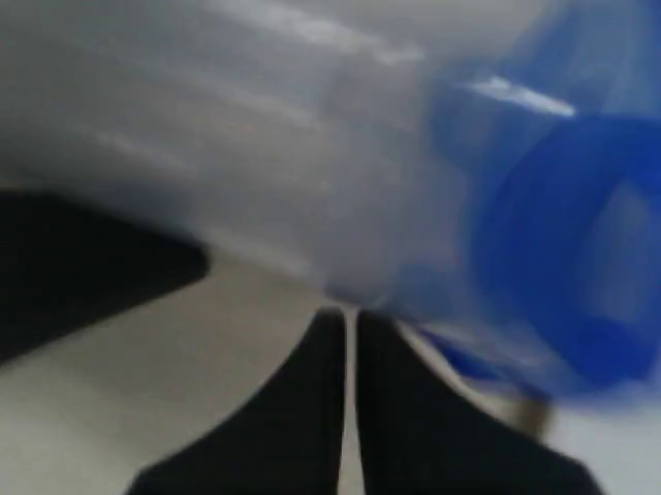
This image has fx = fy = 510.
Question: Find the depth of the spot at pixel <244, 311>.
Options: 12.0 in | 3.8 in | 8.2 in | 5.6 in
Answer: 5.6 in

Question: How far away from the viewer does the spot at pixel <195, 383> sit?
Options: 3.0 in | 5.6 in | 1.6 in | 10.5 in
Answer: 5.6 in

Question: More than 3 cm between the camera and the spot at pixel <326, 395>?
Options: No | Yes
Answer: Yes

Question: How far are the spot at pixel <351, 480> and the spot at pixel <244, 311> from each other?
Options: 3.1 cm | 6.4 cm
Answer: 6.4 cm

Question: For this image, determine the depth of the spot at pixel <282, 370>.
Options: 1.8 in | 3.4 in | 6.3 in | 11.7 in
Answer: 3.4 in

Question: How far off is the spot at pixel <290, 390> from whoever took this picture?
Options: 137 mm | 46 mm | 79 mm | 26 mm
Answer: 79 mm

